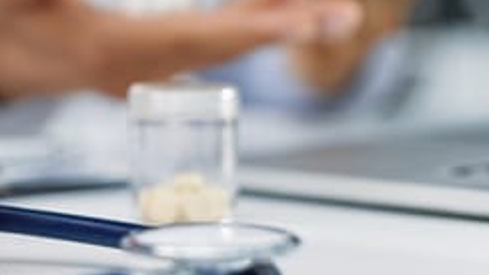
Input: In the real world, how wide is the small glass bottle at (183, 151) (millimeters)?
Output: I'd say 40 millimeters.
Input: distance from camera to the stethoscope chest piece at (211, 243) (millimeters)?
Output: Around 643 millimeters.
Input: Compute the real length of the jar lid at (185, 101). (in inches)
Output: I'd put the jar lid at (185, 101) at 1.7 inches.
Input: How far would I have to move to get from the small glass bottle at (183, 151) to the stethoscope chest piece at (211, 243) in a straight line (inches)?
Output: About 9.3 inches.
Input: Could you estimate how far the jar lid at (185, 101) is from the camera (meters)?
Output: That's 0.871 meters.
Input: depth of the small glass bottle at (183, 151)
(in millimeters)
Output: Around 879 millimeters.
